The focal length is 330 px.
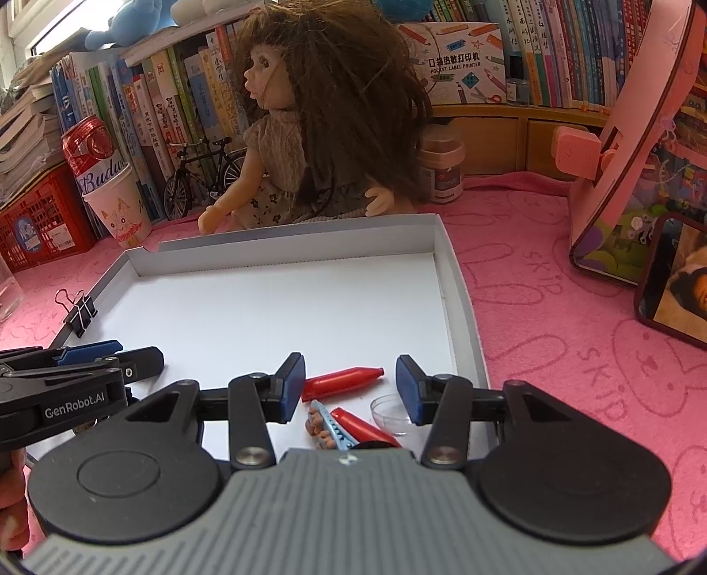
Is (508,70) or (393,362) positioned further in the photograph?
(508,70)

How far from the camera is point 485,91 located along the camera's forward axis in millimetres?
300

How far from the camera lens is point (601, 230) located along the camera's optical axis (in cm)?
18.5

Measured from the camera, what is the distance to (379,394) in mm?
168

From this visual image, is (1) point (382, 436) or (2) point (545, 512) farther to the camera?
(1) point (382, 436)

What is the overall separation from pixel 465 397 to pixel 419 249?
182mm

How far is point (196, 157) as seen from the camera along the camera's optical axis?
1.236 feet

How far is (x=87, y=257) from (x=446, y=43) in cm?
55.8

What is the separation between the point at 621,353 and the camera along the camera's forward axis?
0.153m

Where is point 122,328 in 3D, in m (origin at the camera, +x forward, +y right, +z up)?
(0.237, -0.198, -0.041)

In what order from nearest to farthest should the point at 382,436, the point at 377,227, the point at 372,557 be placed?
the point at 372,557, the point at 382,436, the point at 377,227

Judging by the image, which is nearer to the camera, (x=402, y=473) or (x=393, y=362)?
(x=402, y=473)

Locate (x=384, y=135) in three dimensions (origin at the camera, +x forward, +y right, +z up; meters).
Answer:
(0.238, 0.027, 0.114)

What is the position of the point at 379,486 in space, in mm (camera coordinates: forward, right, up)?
(48, 5, -35)

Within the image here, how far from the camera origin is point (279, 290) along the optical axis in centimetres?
24.6

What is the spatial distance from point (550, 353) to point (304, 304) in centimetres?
16.6

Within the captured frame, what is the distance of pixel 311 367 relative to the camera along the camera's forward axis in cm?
18.8

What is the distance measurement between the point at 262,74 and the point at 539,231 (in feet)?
0.921

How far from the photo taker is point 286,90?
236mm

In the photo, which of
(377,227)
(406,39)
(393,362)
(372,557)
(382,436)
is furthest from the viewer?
(406,39)

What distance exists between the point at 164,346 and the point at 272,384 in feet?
0.538

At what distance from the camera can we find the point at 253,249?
10.50 inches

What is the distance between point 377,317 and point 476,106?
26.1 centimetres
